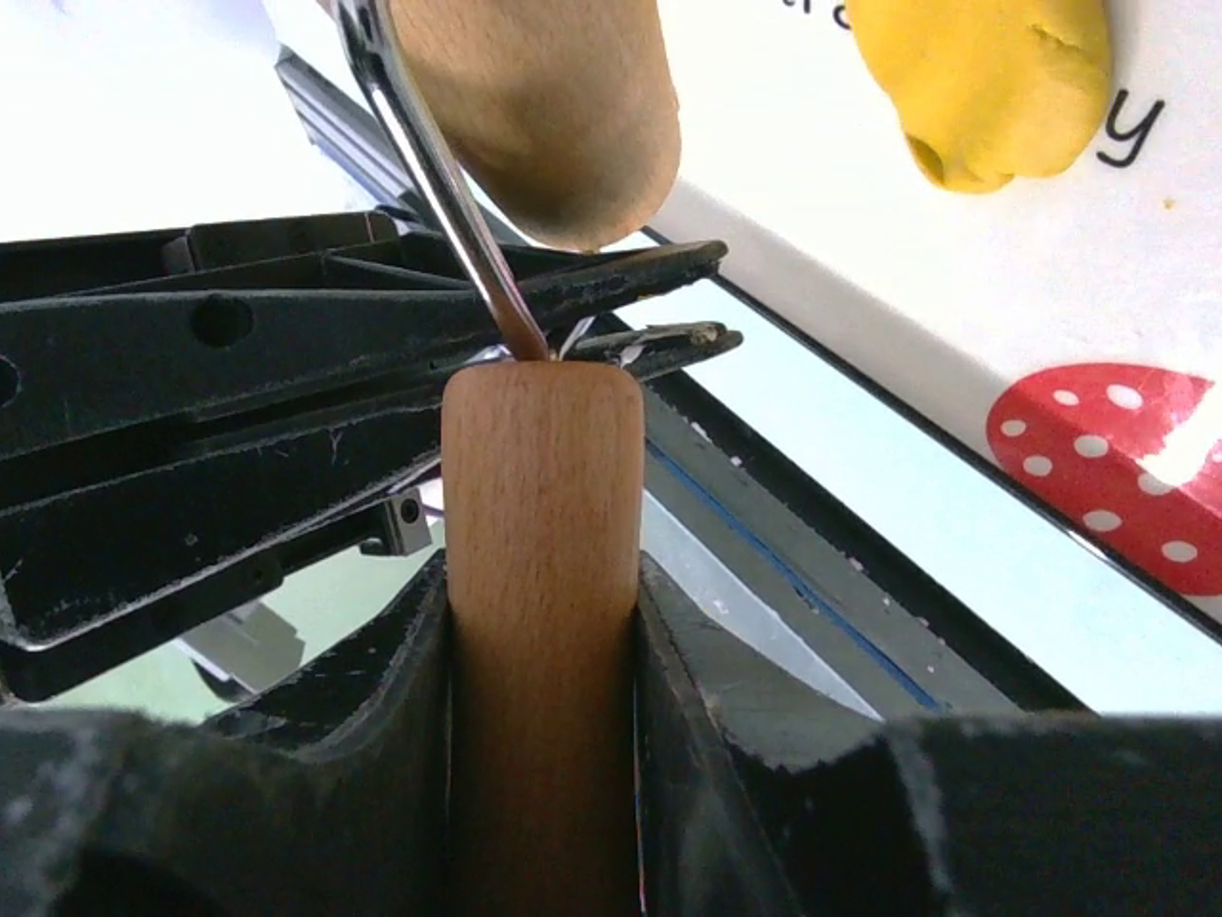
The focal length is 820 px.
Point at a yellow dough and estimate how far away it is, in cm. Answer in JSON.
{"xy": [993, 67], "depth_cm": 16.3}
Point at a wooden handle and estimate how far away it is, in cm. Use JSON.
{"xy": [543, 419], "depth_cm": 10.5}
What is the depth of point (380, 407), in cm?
13.8
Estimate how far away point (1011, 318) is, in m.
0.211
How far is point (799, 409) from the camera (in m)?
0.336
